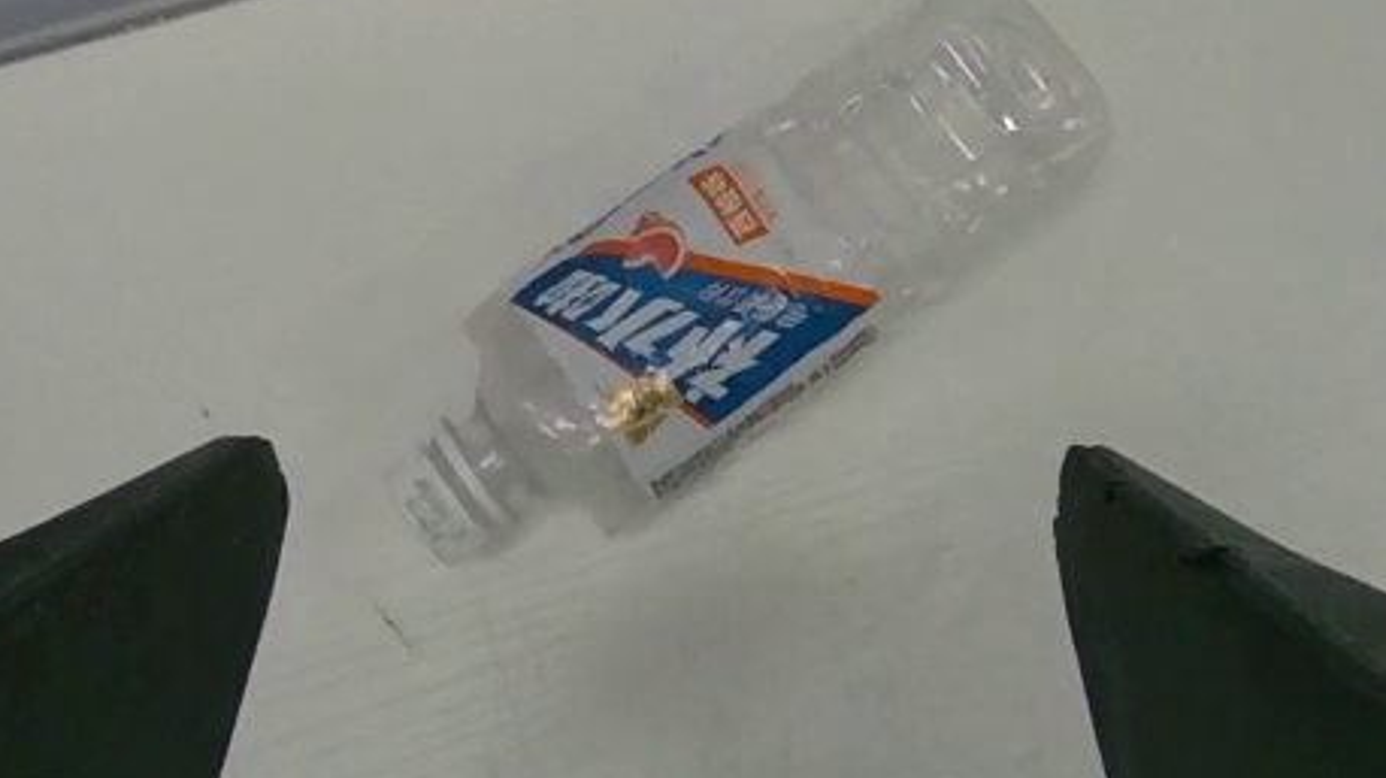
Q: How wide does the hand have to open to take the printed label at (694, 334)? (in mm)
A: About 66 mm.
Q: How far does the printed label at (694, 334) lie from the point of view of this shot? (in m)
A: About 0.301 m.
